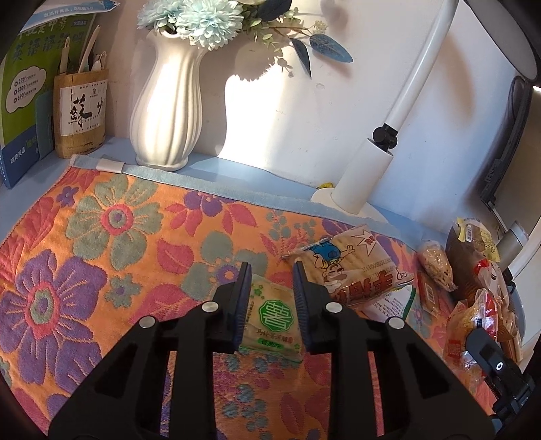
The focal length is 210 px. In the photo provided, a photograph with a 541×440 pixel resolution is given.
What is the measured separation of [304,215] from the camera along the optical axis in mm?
217

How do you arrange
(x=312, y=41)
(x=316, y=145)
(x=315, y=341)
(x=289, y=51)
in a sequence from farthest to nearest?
1. (x=316, y=145)
2. (x=289, y=51)
3. (x=312, y=41)
4. (x=315, y=341)

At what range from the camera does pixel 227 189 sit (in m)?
0.215

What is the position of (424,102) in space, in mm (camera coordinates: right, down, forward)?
(259, -194, 238)

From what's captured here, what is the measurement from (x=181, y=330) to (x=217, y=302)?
2.3 cm

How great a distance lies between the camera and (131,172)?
0.606 ft

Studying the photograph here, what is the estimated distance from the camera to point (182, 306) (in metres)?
0.118

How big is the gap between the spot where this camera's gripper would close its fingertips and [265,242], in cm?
5.7

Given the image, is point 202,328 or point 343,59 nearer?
point 202,328

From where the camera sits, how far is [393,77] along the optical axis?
21.9 cm

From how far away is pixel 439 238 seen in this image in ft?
1.319

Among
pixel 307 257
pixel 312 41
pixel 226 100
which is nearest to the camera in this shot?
pixel 307 257

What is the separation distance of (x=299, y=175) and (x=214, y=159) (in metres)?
0.136

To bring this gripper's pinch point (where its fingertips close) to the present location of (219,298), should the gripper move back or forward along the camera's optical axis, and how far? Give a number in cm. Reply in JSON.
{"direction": "back", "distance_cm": 4.4}

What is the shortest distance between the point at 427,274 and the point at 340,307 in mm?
241

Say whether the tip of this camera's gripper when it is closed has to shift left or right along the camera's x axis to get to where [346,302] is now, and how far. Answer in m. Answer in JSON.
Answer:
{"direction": "right", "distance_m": 0.051}

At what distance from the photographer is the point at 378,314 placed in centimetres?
14.8

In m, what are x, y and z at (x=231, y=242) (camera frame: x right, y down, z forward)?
(-0.033, 0.021, 0.174)

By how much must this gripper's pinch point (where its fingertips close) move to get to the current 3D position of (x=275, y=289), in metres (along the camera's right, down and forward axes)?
(0.004, 0.016, 0.009)

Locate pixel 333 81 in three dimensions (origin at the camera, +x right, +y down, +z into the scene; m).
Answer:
(0.086, -0.185, 0.233)

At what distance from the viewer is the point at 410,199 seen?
0.369m

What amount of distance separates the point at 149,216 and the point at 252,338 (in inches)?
5.13

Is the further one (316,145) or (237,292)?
(316,145)

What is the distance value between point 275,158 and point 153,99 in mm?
196

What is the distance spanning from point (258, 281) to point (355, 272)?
0.225ft

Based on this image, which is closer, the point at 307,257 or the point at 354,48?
the point at 307,257

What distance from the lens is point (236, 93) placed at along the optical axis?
0.242 meters
